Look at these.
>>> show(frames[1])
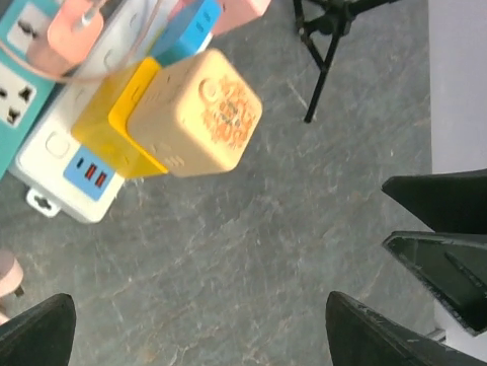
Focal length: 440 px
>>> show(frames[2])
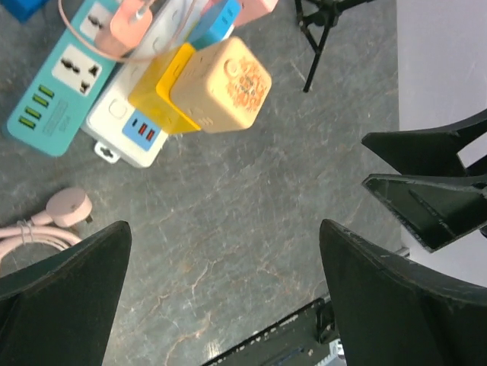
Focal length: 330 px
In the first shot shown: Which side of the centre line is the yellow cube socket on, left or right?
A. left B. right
A. left

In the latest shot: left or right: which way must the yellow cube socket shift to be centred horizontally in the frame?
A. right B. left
A. right

